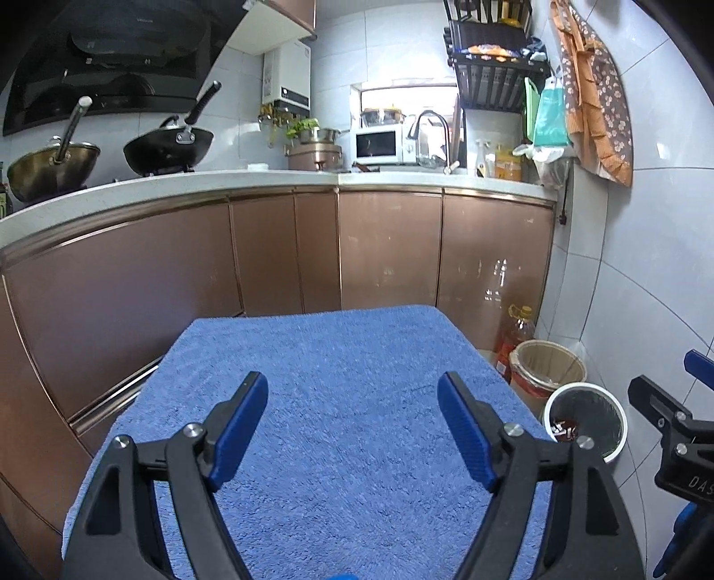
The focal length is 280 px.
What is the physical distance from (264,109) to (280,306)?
3.862ft

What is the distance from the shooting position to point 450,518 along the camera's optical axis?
184 mm

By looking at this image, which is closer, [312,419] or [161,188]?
[312,419]

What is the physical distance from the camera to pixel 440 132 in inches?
50.05

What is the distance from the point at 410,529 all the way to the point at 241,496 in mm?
168

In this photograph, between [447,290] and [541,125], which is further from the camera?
[447,290]

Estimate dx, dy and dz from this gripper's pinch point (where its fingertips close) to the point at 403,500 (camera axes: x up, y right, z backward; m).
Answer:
(-0.160, 0.049, -0.081)

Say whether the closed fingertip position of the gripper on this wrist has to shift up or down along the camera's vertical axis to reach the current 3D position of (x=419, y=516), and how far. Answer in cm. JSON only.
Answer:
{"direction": "down", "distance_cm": 16.7}

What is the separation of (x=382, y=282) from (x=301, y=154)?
0.855 m

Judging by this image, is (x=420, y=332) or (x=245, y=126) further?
(x=245, y=126)

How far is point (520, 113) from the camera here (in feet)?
3.359

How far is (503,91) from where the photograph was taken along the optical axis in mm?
840

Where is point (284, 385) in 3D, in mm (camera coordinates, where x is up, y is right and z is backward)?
(-126, -100, -382)

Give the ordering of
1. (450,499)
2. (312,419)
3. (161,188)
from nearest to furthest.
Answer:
1. (450,499)
2. (312,419)
3. (161,188)

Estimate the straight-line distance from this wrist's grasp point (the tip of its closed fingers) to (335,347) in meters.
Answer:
0.352

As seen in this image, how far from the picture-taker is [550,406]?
1.532 ft

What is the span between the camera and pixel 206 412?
1.041ft

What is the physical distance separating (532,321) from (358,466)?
1013 mm

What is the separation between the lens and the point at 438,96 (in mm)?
1303

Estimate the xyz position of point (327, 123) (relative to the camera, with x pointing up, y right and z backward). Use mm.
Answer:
(1141, -165, -1496)

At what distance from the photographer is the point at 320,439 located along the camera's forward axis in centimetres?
29.1

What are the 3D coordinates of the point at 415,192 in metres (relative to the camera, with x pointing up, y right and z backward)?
(0.416, 0.239, -0.976)

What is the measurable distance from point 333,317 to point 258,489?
400mm

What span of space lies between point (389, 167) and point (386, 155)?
83 mm

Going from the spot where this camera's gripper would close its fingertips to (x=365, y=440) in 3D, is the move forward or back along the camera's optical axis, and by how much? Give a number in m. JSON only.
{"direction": "forward", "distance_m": 0.159}

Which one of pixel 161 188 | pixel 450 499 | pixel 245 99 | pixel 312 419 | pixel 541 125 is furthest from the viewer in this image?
pixel 245 99

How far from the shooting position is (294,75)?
3.898 ft
